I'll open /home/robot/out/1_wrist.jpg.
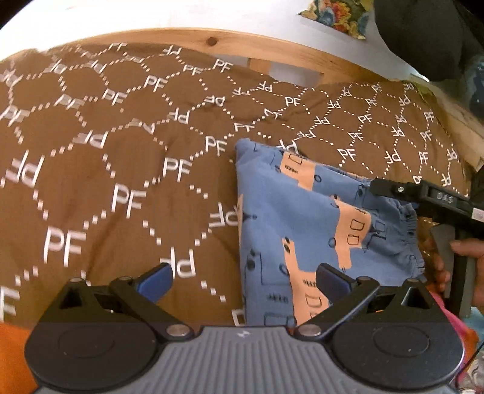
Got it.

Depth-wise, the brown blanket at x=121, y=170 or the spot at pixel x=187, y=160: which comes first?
brown blanket at x=121, y=170
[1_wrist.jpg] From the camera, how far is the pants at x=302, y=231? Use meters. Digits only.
0.202
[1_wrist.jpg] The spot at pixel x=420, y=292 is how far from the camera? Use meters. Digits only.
0.069
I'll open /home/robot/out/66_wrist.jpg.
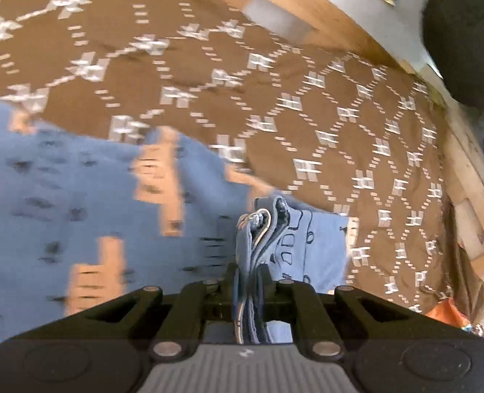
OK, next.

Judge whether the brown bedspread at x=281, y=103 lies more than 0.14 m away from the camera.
Yes.
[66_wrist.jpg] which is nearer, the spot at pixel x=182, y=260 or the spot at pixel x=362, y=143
spot at pixel x=182, y=260
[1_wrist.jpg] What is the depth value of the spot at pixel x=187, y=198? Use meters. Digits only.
0.218
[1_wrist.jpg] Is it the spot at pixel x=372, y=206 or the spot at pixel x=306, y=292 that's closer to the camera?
spot at pixel x=306, y=292
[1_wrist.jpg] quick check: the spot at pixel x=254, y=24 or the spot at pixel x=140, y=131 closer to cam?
spot at pixel x=140, y=131
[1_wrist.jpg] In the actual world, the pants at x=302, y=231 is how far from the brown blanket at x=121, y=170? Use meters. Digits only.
0.177
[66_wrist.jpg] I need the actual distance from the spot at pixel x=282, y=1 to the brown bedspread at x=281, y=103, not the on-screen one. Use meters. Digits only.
0.177
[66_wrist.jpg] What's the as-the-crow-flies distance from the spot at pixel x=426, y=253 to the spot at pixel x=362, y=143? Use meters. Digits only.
0.228
